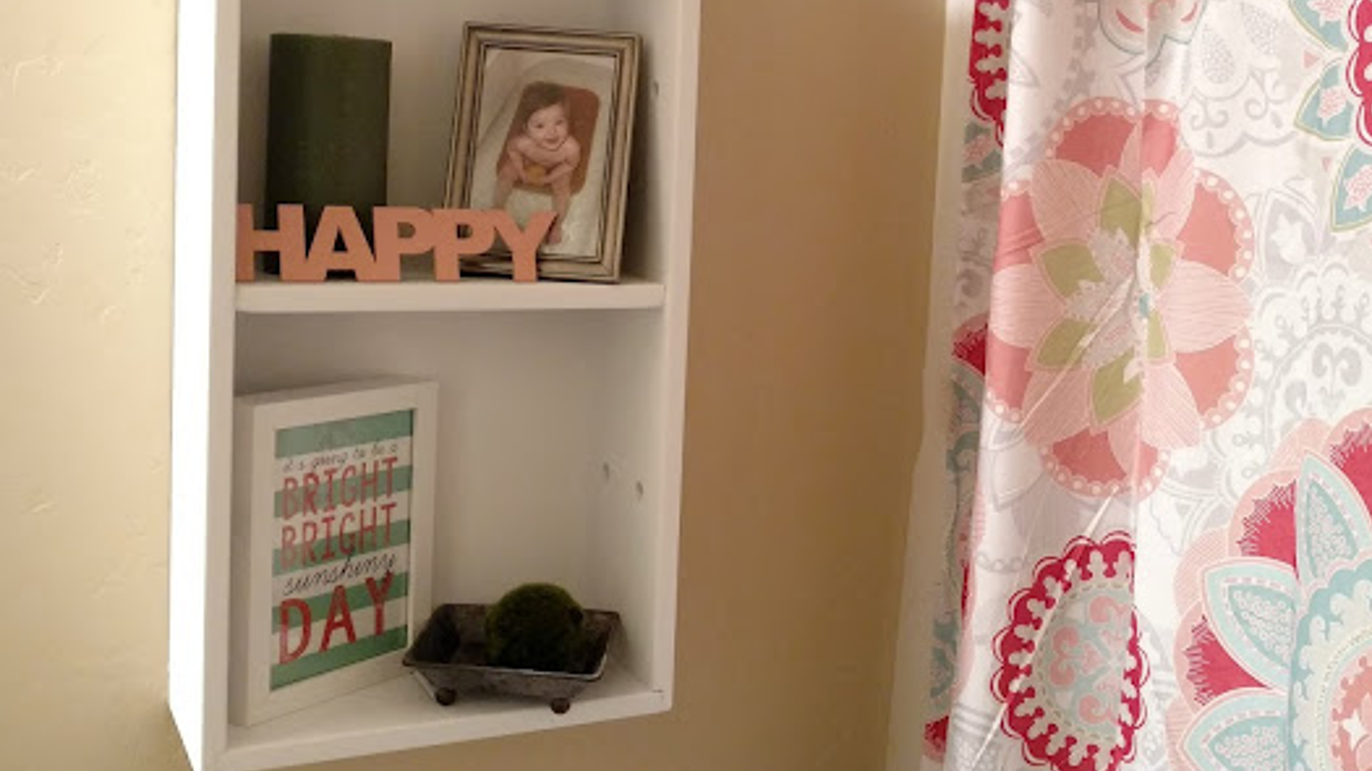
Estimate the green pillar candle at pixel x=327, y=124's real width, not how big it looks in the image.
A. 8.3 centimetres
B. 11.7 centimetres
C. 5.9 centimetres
A

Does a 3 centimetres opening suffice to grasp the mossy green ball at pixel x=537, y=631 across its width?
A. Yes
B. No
B

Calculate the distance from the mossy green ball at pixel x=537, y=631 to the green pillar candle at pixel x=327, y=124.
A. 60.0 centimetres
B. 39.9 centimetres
B

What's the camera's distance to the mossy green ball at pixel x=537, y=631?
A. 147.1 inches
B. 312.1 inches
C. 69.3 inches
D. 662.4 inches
C

